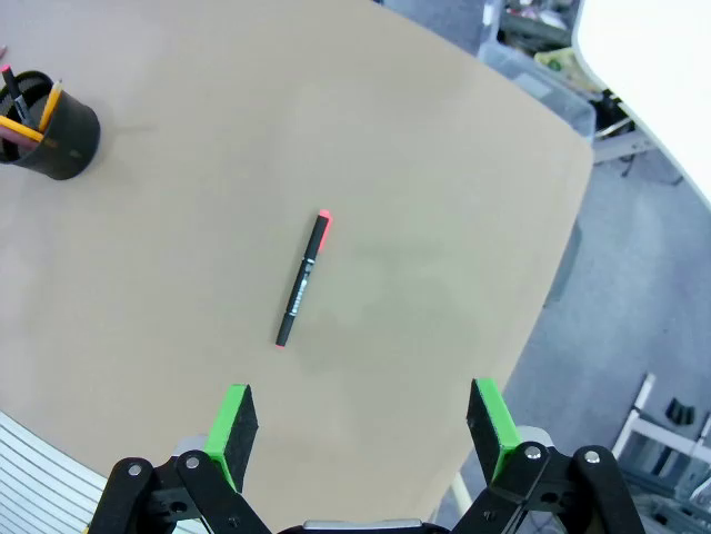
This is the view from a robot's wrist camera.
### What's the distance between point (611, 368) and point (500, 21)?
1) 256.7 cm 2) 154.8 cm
2)

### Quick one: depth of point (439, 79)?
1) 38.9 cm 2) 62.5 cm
1)

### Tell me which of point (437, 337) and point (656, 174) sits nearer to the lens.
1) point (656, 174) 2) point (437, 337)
2)

